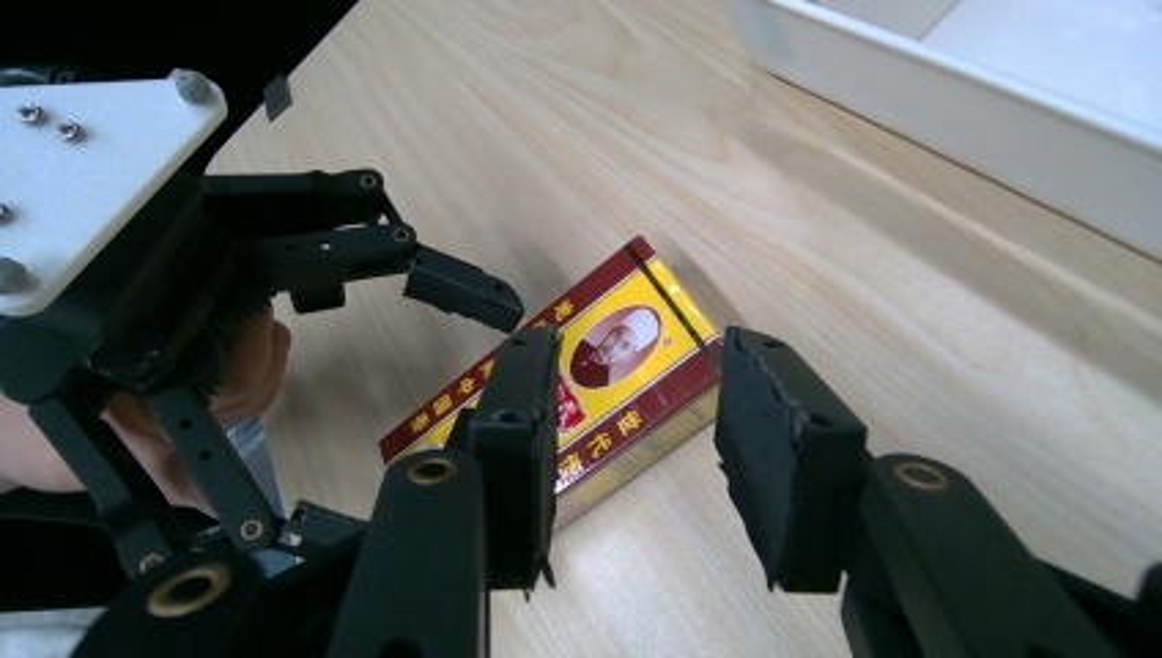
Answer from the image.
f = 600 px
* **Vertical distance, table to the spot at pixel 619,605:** 0.0 inches
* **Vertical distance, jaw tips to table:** 3.2 inches
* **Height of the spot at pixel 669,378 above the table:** 0.9 inches
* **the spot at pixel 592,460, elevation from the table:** 0.9 inches
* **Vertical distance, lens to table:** 7.0 inches
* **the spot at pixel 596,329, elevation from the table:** 0.9 inches
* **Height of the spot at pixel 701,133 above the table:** 0.0 inches
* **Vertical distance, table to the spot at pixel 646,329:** 0.9 inches
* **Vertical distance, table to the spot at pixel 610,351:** 0.9 inches
